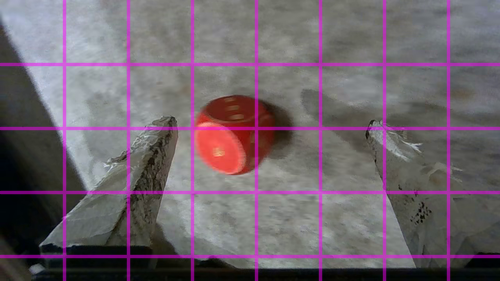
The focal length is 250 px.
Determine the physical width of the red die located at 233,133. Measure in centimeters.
Measured across, the red die located at 233,133 comes to 6.4 cm.
